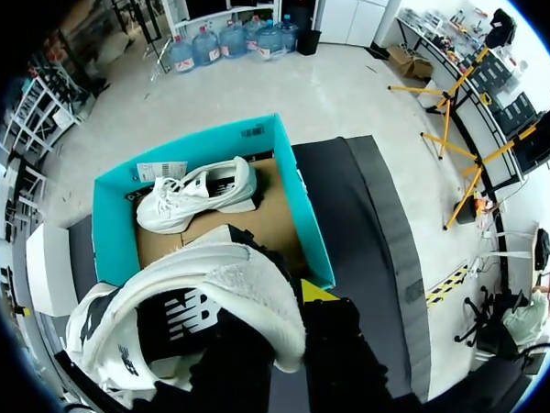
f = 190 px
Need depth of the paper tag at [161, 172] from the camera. 13.7 in.
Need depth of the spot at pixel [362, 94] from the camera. 60.8 in.
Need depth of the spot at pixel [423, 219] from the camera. 46.7 in.
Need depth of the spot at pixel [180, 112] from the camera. 57.6 in.
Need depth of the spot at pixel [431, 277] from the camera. 41.6 in.
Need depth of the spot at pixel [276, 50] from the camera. 60.5 in.
